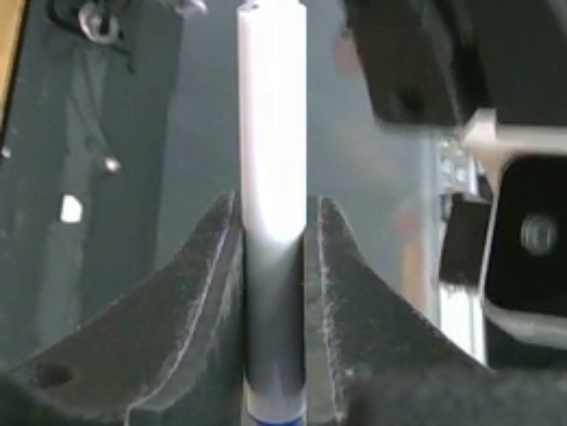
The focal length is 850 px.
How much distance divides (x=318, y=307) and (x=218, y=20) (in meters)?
0.607

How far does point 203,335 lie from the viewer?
0.090 metres

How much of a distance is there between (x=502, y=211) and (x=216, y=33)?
1.640 ft

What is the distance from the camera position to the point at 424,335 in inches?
3.38

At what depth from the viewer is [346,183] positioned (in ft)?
2.551

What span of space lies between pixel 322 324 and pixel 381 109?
10.3 cm

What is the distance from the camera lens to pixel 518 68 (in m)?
0.160

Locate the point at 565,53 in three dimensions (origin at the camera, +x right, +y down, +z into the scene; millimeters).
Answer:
(52, -29, 152)

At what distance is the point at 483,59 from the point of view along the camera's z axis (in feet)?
0.530

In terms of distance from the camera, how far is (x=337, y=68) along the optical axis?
0.795 m

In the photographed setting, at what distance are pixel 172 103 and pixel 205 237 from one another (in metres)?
0.515

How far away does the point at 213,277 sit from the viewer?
0.105 meters

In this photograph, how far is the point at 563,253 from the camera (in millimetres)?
196

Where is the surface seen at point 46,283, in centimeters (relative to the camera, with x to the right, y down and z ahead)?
(-14.1, 4.1, 52.1)

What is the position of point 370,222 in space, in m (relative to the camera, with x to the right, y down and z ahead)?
(0.082, 0.008, 0.801)

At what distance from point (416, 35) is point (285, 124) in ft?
0.169

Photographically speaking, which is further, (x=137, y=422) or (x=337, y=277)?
(x=337, y=277)

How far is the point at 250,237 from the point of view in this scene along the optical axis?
0.125m

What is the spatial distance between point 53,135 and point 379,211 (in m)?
0.365
